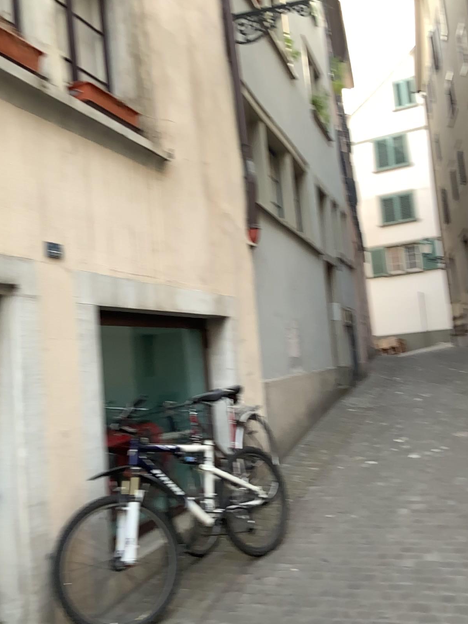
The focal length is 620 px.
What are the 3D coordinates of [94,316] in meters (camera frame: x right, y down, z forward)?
(-0.81, 0.03, 3.61)

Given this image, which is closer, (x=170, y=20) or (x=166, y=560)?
(x=166, y=560)

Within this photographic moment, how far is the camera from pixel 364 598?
3056 mm

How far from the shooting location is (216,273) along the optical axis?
493 centimetres

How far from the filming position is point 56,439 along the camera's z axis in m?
3.04

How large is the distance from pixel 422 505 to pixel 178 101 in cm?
344

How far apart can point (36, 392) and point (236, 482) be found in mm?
1387

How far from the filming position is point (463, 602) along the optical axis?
2.92 m

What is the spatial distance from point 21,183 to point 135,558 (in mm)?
2101

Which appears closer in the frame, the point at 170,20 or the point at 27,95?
the point at 27,95

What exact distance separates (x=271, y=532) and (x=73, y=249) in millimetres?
2131

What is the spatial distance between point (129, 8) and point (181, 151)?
1.06 meters

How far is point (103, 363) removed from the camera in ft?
15.5

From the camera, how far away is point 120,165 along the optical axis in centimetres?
386

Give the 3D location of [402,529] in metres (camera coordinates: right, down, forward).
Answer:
(1.07, 1.37, 3.91)

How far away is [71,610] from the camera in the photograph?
2992 millimetres

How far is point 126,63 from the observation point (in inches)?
169

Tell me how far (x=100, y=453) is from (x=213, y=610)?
1.30m

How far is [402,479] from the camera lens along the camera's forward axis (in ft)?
16.3

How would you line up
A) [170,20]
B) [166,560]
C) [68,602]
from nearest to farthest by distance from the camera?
[68,602]
[166,560]
[170,20]

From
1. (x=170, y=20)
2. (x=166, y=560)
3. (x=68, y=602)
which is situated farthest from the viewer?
(x=170, y=20)

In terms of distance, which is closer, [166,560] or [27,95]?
[27,95]

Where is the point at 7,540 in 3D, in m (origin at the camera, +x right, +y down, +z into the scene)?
(-1.02, 1.03, 2.81)
